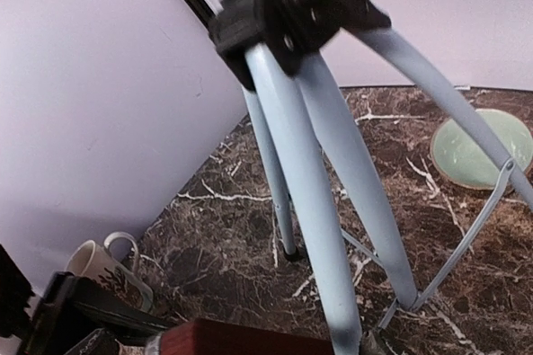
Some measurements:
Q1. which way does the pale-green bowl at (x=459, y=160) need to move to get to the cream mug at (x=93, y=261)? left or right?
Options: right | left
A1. left

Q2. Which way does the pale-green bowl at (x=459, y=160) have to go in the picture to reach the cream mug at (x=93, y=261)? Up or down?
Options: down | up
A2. down

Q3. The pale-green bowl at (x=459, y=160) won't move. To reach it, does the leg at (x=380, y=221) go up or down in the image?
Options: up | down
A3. up

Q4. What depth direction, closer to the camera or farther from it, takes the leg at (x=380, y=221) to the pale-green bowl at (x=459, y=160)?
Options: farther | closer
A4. farther

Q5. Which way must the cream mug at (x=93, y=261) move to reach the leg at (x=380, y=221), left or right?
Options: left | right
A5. right

